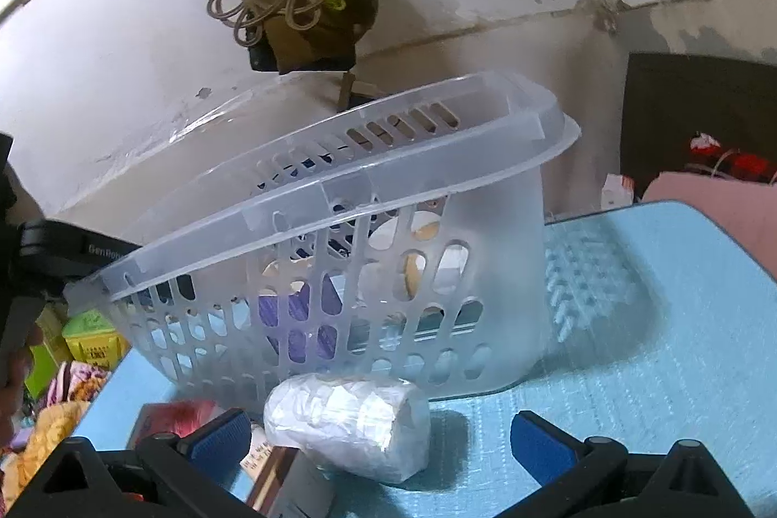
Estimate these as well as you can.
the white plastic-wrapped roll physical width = 38 millimeters
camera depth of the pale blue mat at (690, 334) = 169 millimeters
